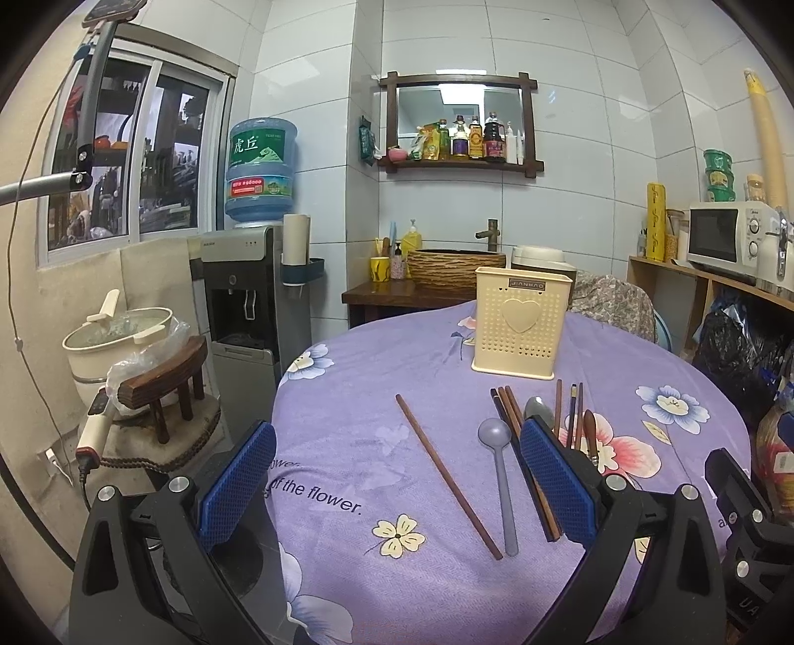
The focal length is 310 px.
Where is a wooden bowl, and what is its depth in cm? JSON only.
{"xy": [434, 267], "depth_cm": 101.7}
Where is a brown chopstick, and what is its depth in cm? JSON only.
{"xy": [401, 402], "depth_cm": 36.9}
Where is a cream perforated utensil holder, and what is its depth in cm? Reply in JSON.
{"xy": [522, 307], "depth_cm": 40.3}
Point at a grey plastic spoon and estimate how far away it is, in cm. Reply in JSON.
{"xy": [495, 433], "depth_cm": 29.3}
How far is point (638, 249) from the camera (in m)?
1.118
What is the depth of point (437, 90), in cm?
114.5
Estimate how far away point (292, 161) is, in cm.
94.2
